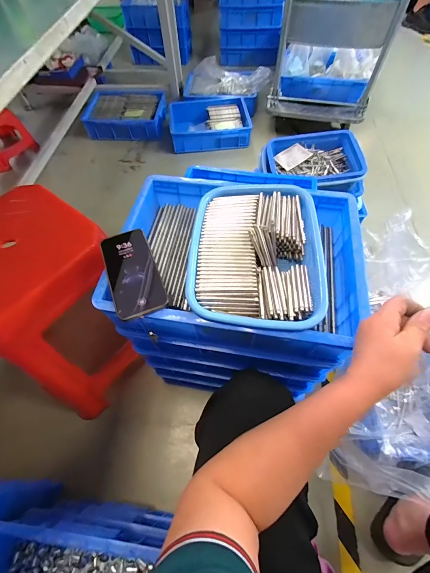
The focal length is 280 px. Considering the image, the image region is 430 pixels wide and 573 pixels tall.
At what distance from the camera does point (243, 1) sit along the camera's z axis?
5.145 feet

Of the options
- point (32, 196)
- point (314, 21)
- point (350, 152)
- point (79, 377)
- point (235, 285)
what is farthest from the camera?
point (314, 21)

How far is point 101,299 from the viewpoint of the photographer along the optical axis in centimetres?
42.3

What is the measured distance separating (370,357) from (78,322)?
67.1 centimetres

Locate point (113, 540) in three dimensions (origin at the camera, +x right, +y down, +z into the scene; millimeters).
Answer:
(-159, 395, 435)

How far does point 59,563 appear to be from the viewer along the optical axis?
456mm

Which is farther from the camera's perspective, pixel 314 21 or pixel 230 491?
pixel 314 21

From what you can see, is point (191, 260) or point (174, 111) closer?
point (191, 260)

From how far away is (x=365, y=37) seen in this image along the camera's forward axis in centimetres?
109.3

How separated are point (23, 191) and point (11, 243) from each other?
15.2 cm

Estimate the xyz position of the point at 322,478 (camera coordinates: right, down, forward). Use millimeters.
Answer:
(266, 473, 688)

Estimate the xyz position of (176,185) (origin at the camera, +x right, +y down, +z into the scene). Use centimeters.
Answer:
(-7.8, -20.2, 56.0)

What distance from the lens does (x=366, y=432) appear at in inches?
25.02

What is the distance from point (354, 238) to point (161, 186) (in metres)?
0.376

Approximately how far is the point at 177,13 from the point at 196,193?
1799 millimetres

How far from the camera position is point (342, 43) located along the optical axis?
1210 mm

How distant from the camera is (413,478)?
0.619 m

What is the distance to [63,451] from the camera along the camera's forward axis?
2.575 feet

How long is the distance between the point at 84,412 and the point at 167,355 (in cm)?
43.2

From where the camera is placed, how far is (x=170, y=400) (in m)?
0.817

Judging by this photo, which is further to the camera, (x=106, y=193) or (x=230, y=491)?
(x=106, y=193)

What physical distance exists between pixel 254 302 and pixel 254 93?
4.845 feet

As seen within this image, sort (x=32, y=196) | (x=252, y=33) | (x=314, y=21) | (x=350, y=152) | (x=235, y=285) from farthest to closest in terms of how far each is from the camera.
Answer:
1. (x=252, y=33)
2. (x=314, y=21)
3. (x=350, y=152)
4. (x=32, y=196)
5. (x=235, y=285)
